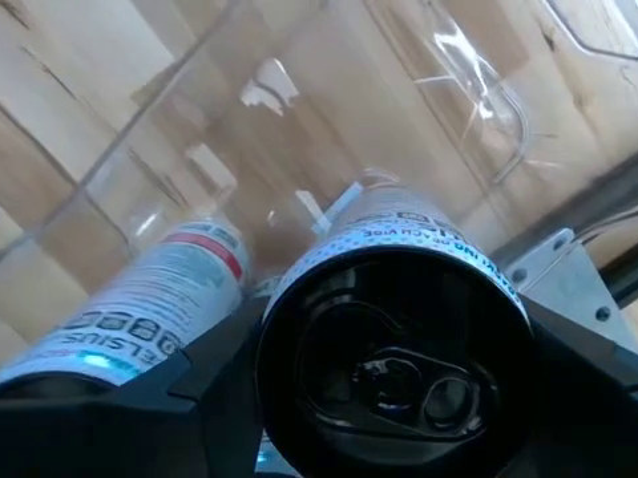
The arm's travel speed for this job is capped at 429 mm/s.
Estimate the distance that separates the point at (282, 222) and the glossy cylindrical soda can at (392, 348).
0.185m

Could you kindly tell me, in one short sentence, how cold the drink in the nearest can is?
I can't tell the drink's temperature from a photo.

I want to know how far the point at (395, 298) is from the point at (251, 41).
0.199m

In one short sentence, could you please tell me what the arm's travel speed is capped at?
The arm's travel speed is capped at 429 mm/s.

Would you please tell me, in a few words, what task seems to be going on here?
Handling drink cans with a gripper

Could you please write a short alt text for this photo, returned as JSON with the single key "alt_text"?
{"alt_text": "Close-up wrist-camera view of two drink cans and a clear plastic container over a wooden surface"}

